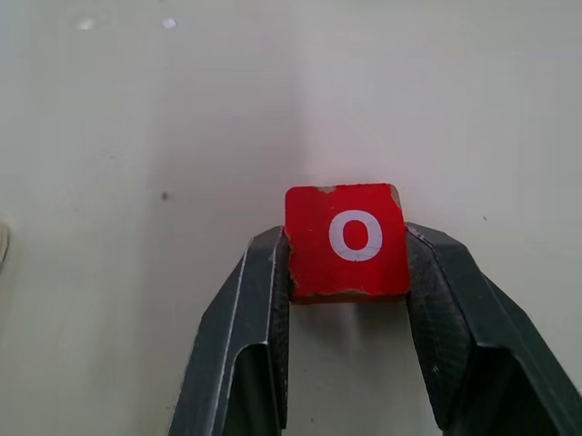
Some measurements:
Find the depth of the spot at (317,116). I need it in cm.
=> 11.8 centimeters.
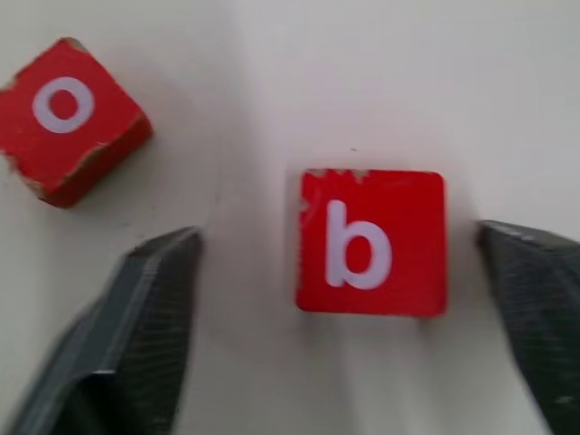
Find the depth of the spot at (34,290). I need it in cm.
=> 10.1 centimeters.
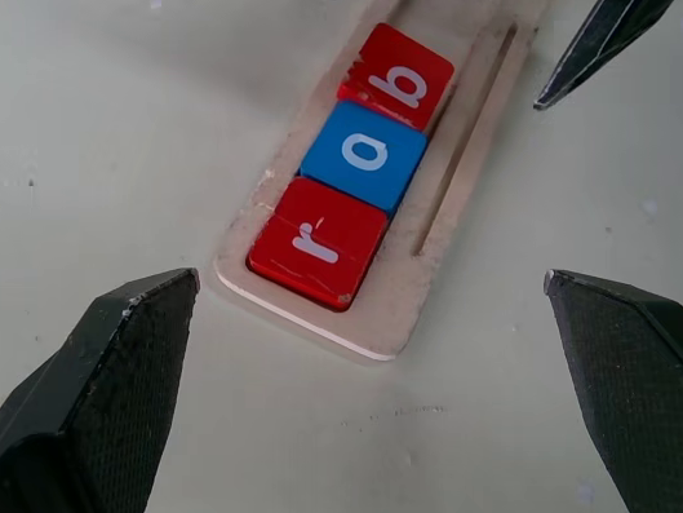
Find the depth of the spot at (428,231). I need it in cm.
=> 15.6 centimeters.
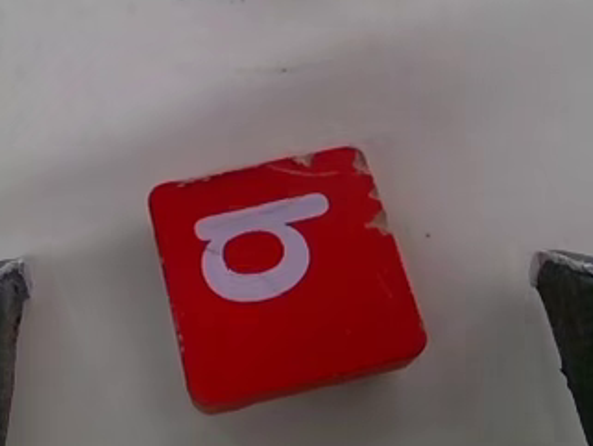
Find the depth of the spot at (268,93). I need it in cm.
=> 11.9 centimeters.
